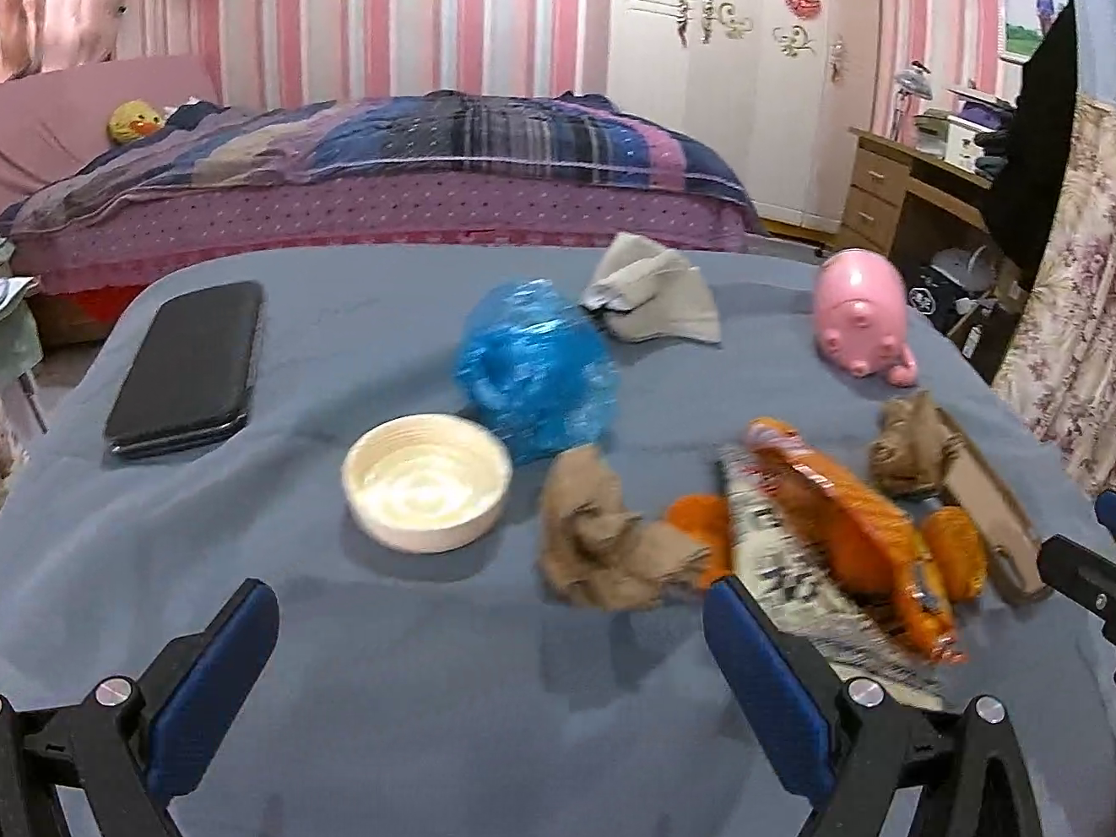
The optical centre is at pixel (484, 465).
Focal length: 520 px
Question: Along the camera axes (x right, y up, z backward), how far is the black phone from the camera in each direction? Give signed values in cm.
Answer: (-16.1, 3.7, -24.7)

Question: Report the vector from the camera to the pink piggy bank as three numbers in cm, with axes x right, y up, z backward.
Answer: (23.9, 7.9, -26.4)

